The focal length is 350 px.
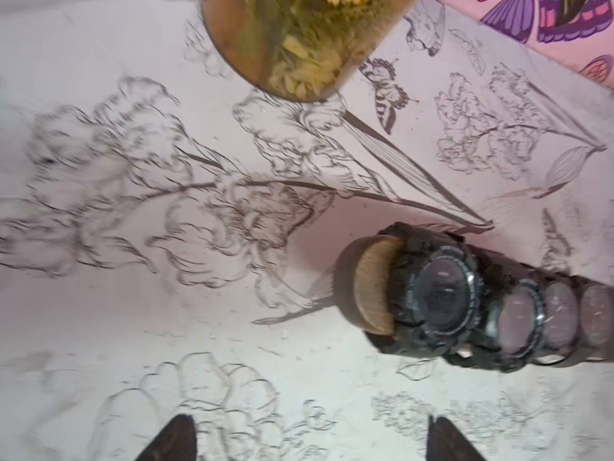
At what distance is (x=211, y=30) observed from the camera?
0.281 m

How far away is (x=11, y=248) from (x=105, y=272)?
0.150ft

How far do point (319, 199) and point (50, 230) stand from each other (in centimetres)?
17.5

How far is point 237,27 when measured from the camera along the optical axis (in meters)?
0.255

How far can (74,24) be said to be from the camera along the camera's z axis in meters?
0.243

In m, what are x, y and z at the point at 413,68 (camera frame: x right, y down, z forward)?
(0.117, -0.166, 0.389)

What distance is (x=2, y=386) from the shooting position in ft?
0.568

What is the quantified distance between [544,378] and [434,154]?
22.8cm

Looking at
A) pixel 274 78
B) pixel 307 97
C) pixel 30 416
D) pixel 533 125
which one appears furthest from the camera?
pixel 533 125

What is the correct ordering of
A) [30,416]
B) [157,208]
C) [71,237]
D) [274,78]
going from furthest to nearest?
[274,78] > [157,208] > [71,237] > [30,416]

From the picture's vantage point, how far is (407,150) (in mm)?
345

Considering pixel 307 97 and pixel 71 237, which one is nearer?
pixel 71 237

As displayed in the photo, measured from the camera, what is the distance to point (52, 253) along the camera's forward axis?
19.8cm

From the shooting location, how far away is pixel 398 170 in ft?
1.088

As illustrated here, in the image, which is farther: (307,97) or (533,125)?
(533,125)

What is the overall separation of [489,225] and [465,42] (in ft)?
0.775

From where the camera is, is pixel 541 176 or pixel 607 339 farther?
pixel 541 176

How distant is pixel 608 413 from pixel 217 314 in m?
0.410

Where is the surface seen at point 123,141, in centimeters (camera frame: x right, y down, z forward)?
(-11.9, -5.4, 23.3)

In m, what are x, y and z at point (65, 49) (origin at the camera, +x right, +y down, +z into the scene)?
(-0.157, -0.110, 0.235)

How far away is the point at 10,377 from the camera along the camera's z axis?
0.575 feet

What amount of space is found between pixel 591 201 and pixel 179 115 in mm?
521

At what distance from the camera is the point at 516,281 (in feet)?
0.637
